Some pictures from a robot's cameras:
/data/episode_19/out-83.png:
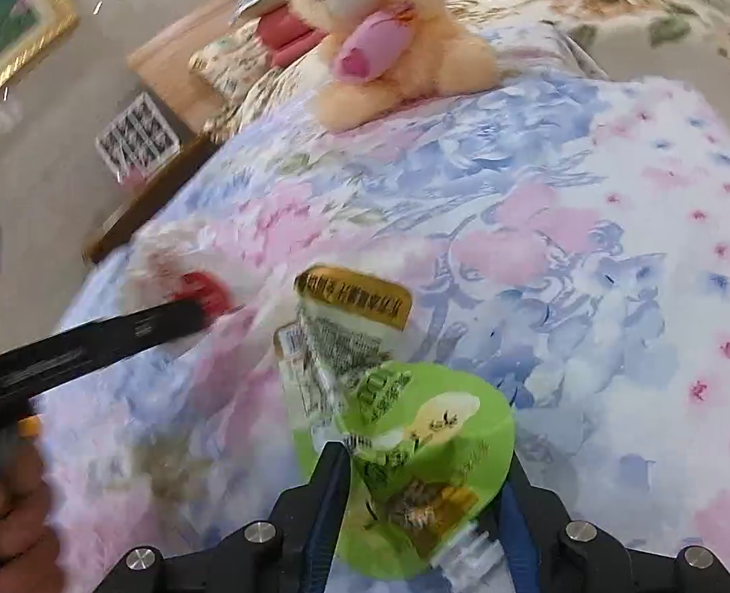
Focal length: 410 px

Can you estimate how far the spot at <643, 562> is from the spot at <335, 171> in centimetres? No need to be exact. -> 33 cm.
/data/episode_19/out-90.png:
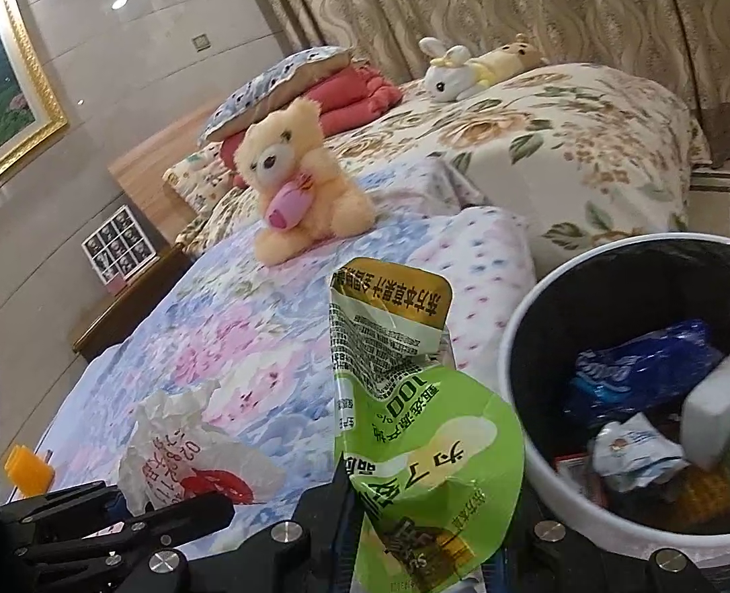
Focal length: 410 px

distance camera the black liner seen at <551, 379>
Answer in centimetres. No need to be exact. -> 23 cm.
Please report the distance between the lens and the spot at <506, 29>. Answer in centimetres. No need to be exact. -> 137 cm.
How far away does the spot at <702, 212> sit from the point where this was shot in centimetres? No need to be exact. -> 95 cm.
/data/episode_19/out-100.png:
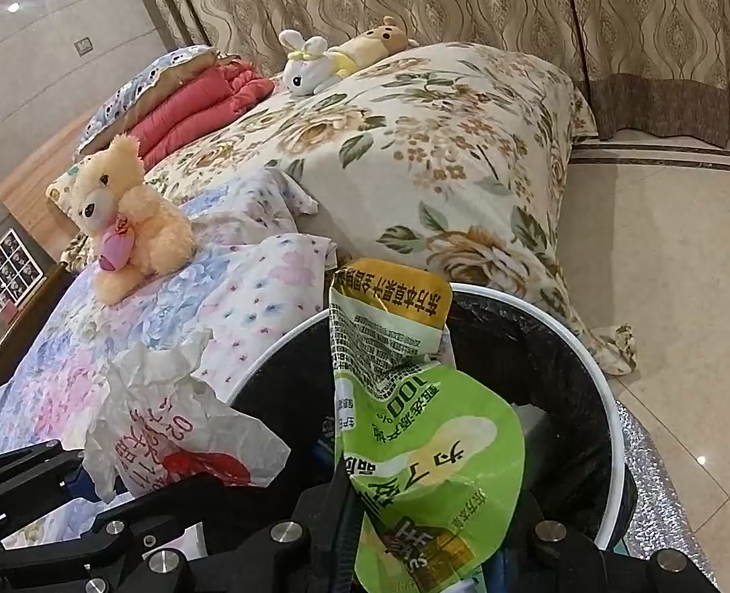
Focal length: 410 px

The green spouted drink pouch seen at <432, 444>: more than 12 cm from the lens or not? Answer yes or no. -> No.
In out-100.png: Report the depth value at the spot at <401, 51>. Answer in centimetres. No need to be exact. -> 101 cm.
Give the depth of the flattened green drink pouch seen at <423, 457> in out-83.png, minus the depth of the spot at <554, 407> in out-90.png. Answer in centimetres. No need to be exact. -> -13 cm.
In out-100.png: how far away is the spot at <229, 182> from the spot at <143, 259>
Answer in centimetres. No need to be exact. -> 24 cm.
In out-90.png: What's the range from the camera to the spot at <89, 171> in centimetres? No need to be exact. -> 140 cm.
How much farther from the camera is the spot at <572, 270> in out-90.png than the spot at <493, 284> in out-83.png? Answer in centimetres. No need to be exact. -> 6 cm.
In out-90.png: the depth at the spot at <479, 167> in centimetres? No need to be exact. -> 65 cm.
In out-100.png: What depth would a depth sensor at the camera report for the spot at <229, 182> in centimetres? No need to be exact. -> 68 cm.
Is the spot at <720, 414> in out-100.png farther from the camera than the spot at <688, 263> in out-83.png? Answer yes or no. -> Yes.
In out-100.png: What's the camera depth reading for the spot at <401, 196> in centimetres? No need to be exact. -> 59 cm.
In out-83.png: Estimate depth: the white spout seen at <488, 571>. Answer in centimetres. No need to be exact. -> 8 cm.
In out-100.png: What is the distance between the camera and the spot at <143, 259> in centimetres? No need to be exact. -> 50 cm.
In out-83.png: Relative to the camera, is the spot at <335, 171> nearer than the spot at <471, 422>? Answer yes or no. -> No.
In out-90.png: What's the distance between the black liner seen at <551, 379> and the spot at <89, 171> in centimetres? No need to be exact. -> 184 cm.
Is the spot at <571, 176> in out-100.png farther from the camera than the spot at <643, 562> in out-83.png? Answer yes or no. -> Yes.
